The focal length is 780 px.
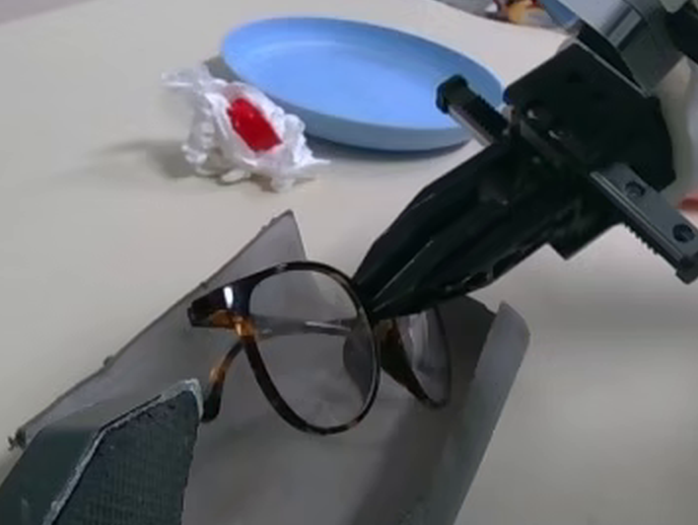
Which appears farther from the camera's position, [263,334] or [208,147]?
[208,147]

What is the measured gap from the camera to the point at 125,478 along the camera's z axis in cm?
7.8

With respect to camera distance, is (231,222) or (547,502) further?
(231,222)

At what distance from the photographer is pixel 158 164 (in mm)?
432

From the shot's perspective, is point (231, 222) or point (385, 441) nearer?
point (385, 441)

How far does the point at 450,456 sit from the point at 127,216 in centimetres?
21.6

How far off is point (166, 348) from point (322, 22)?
16.48 inches

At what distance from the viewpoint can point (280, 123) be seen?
0.427 metres

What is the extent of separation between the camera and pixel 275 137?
0.424m

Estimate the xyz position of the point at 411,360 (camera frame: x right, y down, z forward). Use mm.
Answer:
(22, 34, 271)

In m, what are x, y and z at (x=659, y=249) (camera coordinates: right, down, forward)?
(0.091, -0.004, 0.223)

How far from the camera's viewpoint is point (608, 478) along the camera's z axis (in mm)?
272

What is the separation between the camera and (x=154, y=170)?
42.6 centimetres

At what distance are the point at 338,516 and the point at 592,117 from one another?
0.146 metres

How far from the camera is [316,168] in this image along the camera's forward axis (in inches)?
17.13

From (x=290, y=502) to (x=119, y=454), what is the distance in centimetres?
17.1

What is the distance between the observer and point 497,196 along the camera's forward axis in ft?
0.846

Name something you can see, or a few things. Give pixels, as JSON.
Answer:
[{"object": "glasses", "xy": [330, 352]}]
